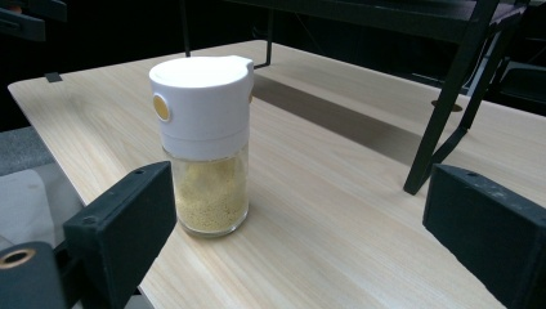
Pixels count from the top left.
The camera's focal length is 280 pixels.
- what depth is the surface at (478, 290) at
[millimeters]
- 230 millimeters.
